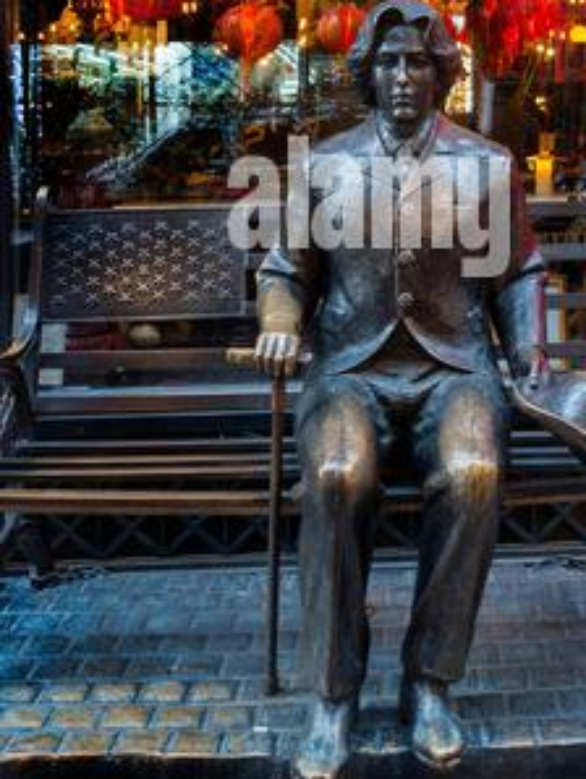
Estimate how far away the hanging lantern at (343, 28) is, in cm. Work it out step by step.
Endpoints: (350, 2), (330, 53)
Real size ~ 23.3 cm
Size in pixels = sqrt((350 - 330)**2 + (53 - 2)**2) = 55 px
Focal length ~ 1430 px
Depth = focal length * real size / size in pixels = 1430 * 23.3 / 55 = 605.8 cm
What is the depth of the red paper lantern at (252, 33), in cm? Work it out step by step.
Endpoints: (214, 31), (282, 31)
Real size ~ 28.7 cm
Size in pixels = 282 - 214 = 68 px
Depth = focal length * real size / size in pixels = 1430 * 28.7 / 68 = 603.5 cm
